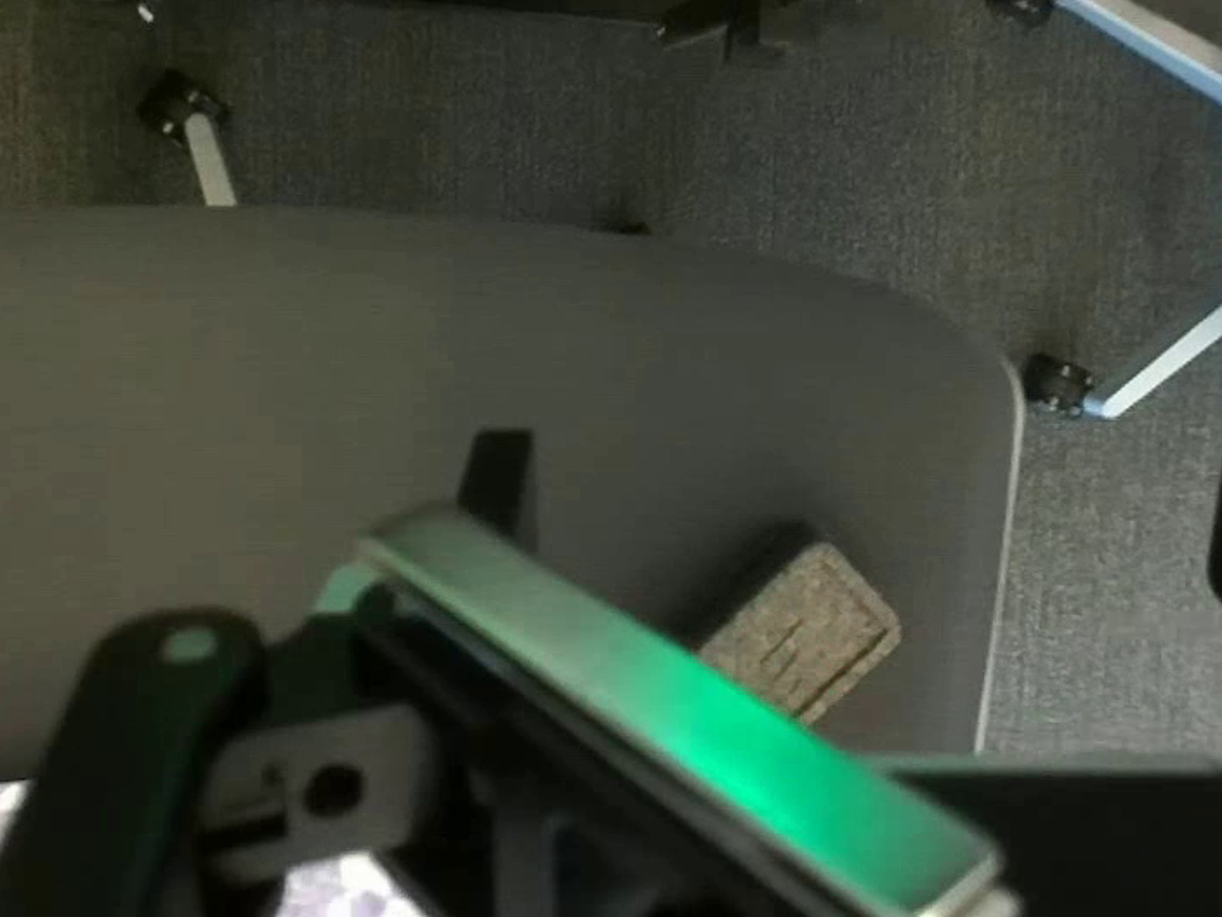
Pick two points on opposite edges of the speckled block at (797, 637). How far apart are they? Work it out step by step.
Physical size ~ 5.7 cm
Edge pixels: (734, 570), (848, 692)
Size in the image = sqrt((848 - 734)**2 + (692 - 570)**2) = 167 px
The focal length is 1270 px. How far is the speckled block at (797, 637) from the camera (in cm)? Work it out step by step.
Depth = focal length * physical size / size in the image = 1270 * 5.7 / 167 = 43.3 cm
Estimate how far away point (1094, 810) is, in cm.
9.1
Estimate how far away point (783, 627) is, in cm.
42.8
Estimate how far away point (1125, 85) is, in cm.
130.9
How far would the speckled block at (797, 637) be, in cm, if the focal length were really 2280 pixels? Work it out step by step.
Depth = focal length * physical size / size in the image = 2280 * 5.7 / 167 = 77.8 cm
